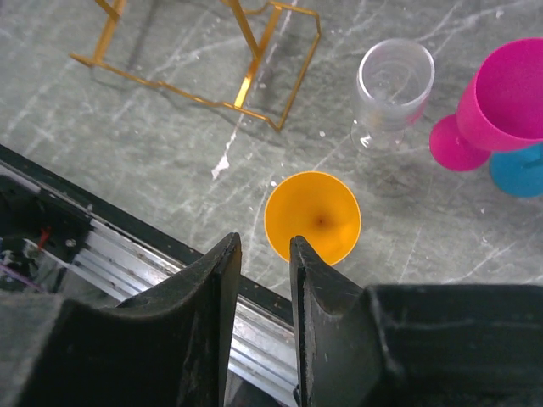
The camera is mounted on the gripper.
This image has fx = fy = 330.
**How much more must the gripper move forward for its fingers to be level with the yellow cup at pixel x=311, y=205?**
13.9 centimeters

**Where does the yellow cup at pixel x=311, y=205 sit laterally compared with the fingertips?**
right: 3.8 centimeters

